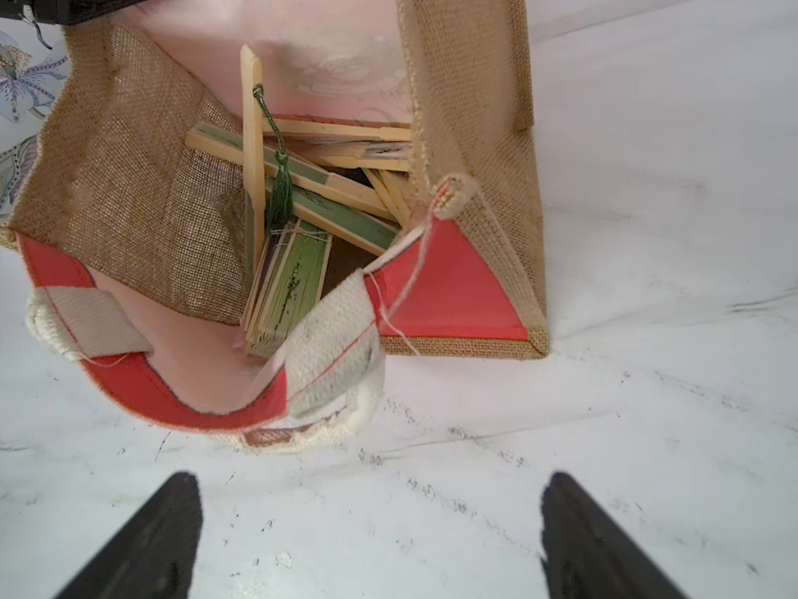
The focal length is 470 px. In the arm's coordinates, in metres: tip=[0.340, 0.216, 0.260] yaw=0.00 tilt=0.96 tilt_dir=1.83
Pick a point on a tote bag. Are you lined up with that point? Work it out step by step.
Tote bag: pixel (475, 51)
Spot straight below the gripper: (501, 489)
Gap right in the picture ≈ 0.026 m (measured parallel to the ground, though from here the point appears left of the landing spot)
Gap up in the picture ≈ 0.179 m
Picture right, in the arm's axes = (cos(yaw), sin(yaw)) = (cos(0.00), sin(0.00)) = (1.000, 0.000)
Picture up, in the arm's axes = (-sin(yaw), cos(yaw)) = (0.000, 1.000)
Move = gap right × picture right + gap up × picture up = 0.026 × (1.000, 0.000) + 0.179 × (0.000, 1.000) = (0.026, 0.179) m
Target = tip + move = (0.340, 0.216) + (0.026, 0.179) = (0.366, 0.395) m
Distance to move = √(0.026² + 0.179²) = 0.181 m
Lined up (within 0.02 m)? 0.181 ≥ 0.02, so no
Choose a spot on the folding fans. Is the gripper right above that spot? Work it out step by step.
Folding fans: pixel (292, 181)
Spot straight below the gripper: (501, 489)
Gap right in the picture ≈ -0.118 m
Gap up in the picture ≈ 0.187 m
Picture right, in the arm's axes = (cos(yaw), sin(yaw)) = (cos(0.00), sin(0.00)) = (1.000, 0.000)
Picture up, in the arm's axes = (-sin(yaw), cos(yaw)) = (0.000, 1.000)
Move = gap right × picture right + gap up × picture up = -0.118 × (1.000, 0.000) + 0.187 × (0.000, 1.000) = (-0.118, 0.187) m
Target = tip + move = (0.340, 0.216) + (-0.118, 0.187) = (0.222, 0.403) m
Distance to move = √((-0.118)² + 0.187²) = 0.221 m
Lined up (within 0.02 m)? 0.221 ≥ 0.02, so no
